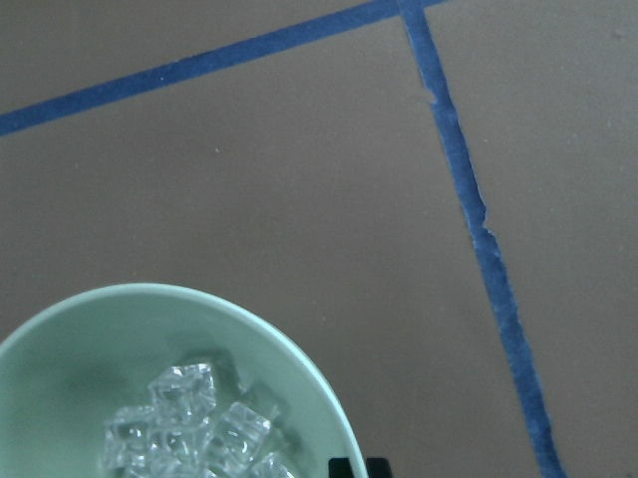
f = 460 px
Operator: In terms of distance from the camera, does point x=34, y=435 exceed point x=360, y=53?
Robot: no
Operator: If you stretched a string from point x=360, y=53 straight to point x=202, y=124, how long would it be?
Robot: about 7.6 cm
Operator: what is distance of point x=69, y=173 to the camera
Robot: about 20.4 cm
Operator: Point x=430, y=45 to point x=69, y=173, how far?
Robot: about 16.8 cm
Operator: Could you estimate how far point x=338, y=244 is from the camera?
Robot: about 19.4 cm
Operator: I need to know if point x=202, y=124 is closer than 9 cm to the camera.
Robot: no
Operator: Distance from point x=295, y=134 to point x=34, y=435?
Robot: about 15.5 cm
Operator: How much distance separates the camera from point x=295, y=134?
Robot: about 19.9 cm
